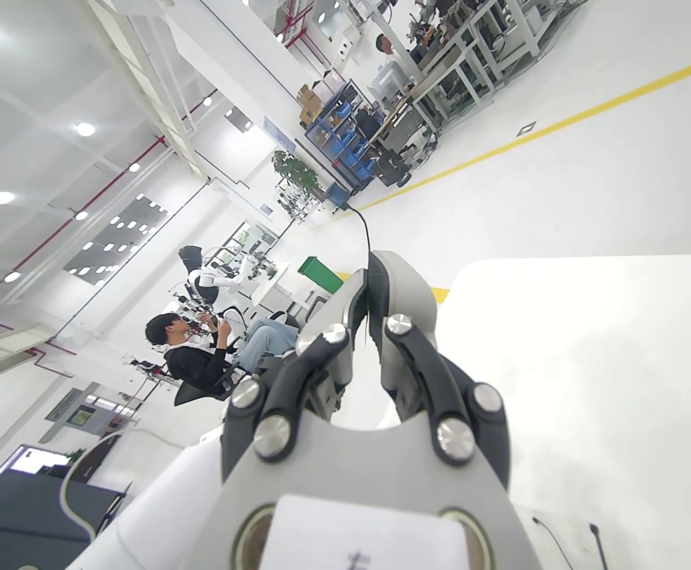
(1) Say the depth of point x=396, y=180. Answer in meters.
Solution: About 3.63 m.
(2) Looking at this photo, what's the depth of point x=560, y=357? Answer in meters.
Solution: Close to 0.31 m.
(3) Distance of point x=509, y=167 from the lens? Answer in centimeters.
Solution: It's roughly 186 cm from the lens.
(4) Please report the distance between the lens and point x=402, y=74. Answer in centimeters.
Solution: That's 358 cm.
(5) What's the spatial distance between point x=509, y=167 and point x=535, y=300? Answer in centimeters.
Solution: About 190 cm.
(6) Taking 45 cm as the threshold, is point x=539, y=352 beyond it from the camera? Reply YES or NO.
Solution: NO
